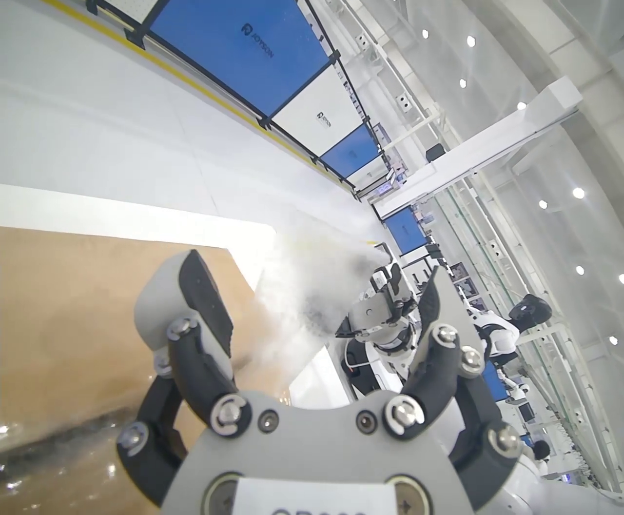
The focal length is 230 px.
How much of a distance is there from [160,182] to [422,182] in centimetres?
575.4

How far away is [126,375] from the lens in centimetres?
13.0

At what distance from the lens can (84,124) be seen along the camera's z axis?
3.215 ft

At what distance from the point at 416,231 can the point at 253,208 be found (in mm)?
5268

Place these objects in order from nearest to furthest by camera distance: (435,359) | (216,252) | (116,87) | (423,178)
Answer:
(435,359) < (216,252) < (116,87) < (423,178)

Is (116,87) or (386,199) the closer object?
(116,87)

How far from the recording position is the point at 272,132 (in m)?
3.022

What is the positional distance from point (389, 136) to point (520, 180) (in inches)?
145.03

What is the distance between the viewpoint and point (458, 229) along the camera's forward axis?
6.851m

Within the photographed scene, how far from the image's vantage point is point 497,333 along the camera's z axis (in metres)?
1.444

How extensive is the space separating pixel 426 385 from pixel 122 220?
424 millimetres

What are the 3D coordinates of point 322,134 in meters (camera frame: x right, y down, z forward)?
(0.077, -1.880, 3.506)

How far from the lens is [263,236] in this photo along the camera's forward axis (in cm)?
61.5

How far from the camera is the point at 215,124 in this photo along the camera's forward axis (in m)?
1.945

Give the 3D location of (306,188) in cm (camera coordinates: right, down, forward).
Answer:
(-14.4, -93.4, 312.5)

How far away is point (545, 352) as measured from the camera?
19.592 ft

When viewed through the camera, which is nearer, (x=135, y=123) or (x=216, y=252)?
(x=216, y=252)

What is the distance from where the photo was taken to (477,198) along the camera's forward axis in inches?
258.82

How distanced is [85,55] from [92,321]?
1.905 m

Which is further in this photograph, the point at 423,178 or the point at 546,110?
the point at 423,178

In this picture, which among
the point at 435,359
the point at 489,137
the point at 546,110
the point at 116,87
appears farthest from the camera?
the point at 489,137

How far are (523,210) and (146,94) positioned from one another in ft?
25.894

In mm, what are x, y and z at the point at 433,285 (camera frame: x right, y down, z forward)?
(54, 13, 108)
